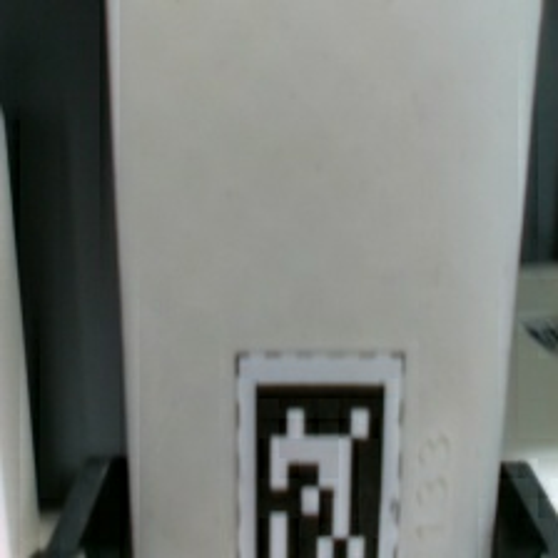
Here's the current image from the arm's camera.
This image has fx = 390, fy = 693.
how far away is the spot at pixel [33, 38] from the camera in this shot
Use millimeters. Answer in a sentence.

As far as I can tell, the spot at pixel [33, 38] is 234 mm from the camera.

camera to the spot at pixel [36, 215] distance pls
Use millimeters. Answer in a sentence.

The spot at pixel [36, 215] sits 246 mm from the camera.

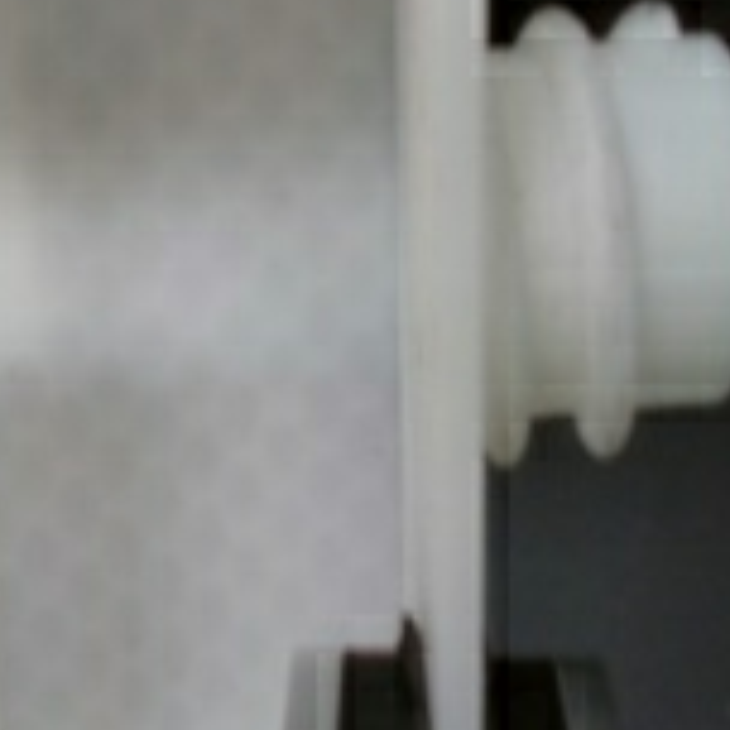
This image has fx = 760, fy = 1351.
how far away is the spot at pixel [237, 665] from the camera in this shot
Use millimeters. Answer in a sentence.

As far as I can tell, the spot at pixel [237, 665] is 121 mm from the camera.

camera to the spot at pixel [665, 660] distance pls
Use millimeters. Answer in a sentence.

The spot at pixel [665, 660] sits 118 mm from the camera.

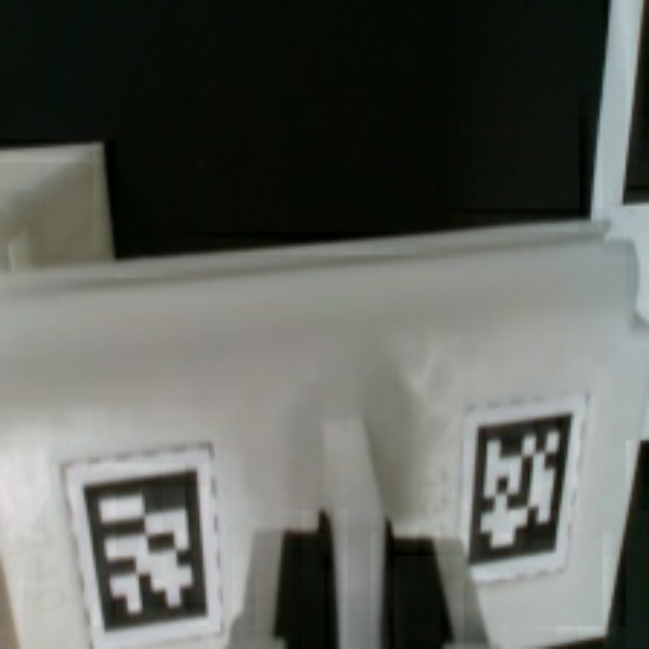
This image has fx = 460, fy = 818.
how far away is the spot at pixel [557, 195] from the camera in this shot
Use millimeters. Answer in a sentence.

As far as I can tell, the spot at pixel [557, 195] is 151 mm from the camera.

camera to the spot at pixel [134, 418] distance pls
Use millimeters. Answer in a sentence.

The spot at pixel [134, 418] sits 84 mm from the camera.

